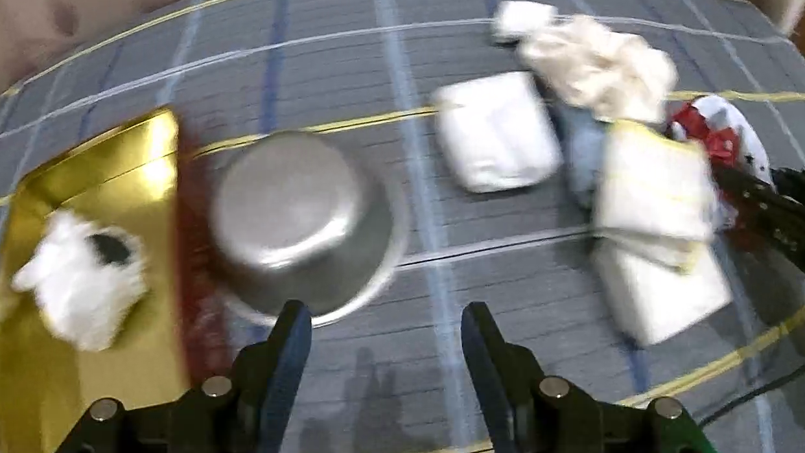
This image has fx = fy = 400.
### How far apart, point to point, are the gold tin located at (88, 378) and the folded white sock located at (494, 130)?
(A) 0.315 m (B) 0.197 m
A

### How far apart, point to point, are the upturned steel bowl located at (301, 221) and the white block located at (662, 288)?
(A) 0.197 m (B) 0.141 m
A

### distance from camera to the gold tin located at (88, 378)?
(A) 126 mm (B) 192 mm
B

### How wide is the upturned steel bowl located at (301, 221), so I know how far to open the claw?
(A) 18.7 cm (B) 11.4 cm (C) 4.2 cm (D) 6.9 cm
B

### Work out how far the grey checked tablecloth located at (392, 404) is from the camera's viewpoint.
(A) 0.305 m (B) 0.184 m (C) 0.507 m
B

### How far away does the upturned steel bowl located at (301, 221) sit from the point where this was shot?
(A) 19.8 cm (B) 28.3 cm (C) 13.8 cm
A

